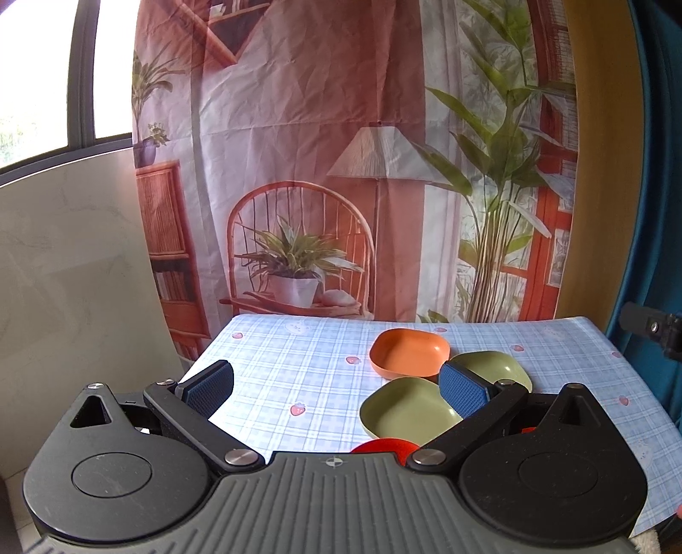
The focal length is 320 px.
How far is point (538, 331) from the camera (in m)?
0.583
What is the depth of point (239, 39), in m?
0.540
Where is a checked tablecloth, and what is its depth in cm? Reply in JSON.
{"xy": [299, 367], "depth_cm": 53.9}
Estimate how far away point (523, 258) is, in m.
0.624
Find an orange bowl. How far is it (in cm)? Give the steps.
Pixel: (409, 353)
Opposite edges: (368, 355), (450, 351)
Apparent size = √((450 - 368)² + (355 - 351)²) = 82 px
Physical size ≈ 14.1 cm
Depth = focal length · physical size / apparent size = 320 · 14.1 / 82 = 55.0 cm
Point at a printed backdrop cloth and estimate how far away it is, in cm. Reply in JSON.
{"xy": [341, 171], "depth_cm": 63.7}
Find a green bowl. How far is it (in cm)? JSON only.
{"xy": [495, 367], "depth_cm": 48.3}
